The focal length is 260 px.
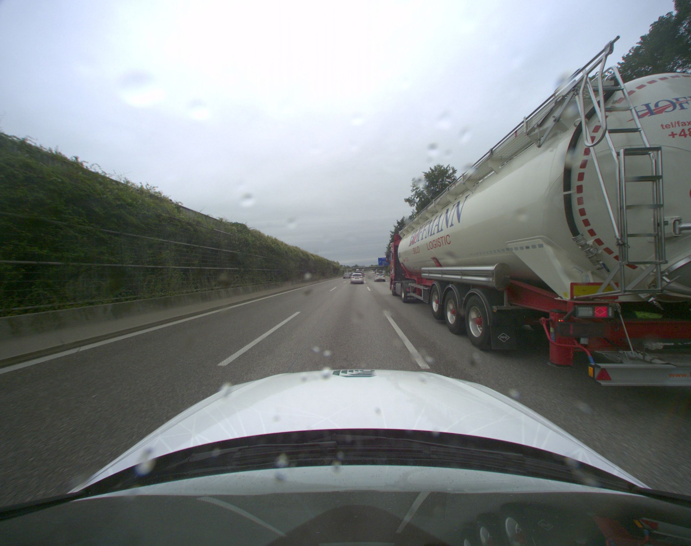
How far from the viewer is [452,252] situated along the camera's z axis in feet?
21.2

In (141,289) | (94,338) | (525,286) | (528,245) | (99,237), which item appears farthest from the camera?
(141,289)

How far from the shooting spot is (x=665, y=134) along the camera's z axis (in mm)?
2054

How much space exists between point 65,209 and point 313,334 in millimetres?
6745

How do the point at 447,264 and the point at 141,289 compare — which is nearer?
the point at 447,264

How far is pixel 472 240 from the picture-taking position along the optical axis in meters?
5.29

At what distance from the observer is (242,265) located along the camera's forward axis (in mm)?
16600

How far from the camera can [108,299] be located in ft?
23.4

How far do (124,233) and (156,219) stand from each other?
41.8 inches

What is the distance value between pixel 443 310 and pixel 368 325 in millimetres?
2139

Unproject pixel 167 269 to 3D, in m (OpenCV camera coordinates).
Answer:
(-7.05, -0.06, 9.99)

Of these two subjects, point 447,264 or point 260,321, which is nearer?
point 447,264

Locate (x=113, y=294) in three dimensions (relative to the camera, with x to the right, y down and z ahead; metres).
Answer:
(-7.15, 0.70, 7.81)

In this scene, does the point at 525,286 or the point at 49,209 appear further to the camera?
the point at 49,209

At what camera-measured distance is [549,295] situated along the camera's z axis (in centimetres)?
388

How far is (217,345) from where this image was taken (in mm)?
5553

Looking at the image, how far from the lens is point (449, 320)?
661 centimetres

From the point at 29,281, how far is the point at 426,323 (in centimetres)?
982

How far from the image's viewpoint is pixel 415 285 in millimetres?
10286

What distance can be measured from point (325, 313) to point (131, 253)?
6.85 m

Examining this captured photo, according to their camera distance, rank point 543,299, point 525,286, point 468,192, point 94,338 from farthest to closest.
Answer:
point 94,338 > point 468,192 > point 525,286 > point 543,299

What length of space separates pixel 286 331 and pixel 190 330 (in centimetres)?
276

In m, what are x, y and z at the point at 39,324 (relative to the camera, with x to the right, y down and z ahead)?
(-6.50, 1.09, 5.41)
